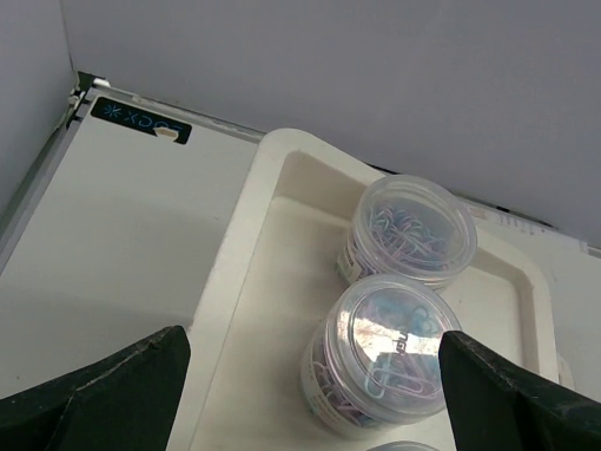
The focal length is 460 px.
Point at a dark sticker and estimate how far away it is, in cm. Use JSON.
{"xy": [118, 112], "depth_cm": 54.3}
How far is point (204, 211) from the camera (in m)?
0.52
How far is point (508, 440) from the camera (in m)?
0.09
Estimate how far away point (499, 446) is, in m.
0.10
